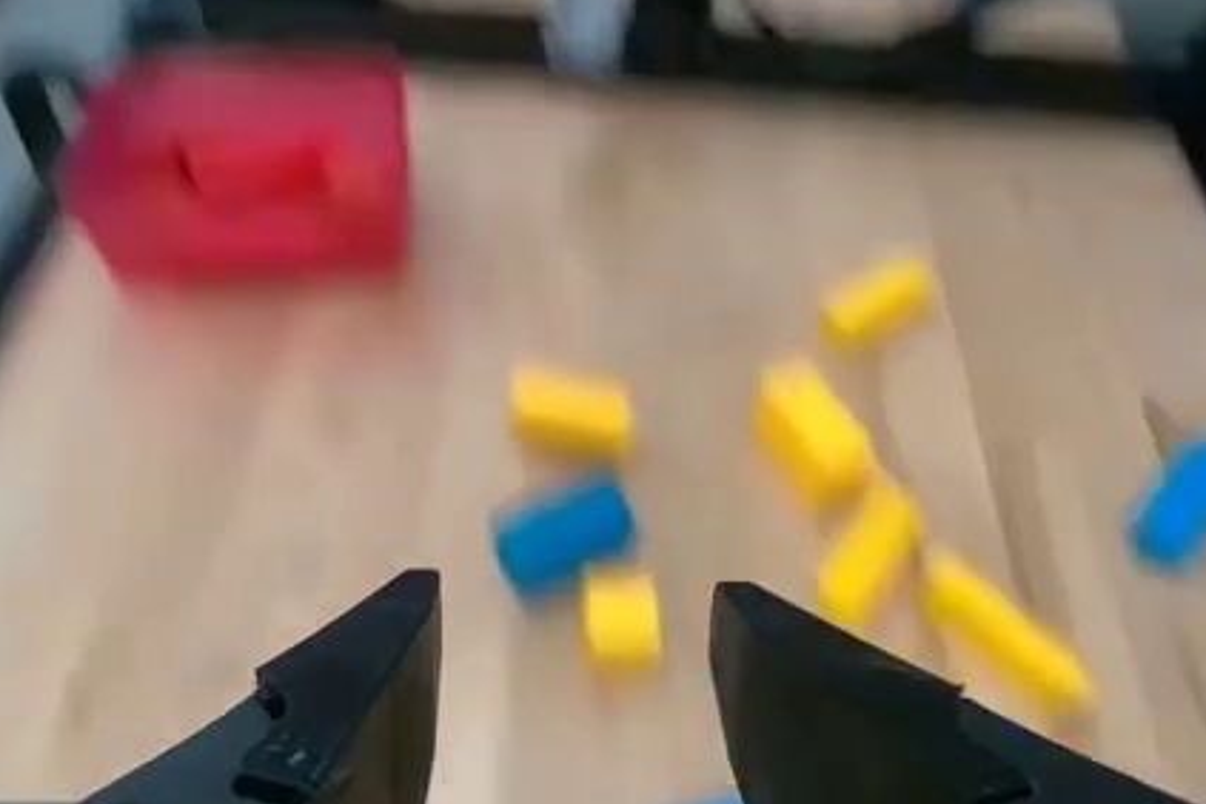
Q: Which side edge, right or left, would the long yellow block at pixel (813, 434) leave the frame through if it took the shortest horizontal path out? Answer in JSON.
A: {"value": "right"}
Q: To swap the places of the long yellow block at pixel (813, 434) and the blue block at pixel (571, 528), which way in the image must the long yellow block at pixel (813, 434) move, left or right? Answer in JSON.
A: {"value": "left"}
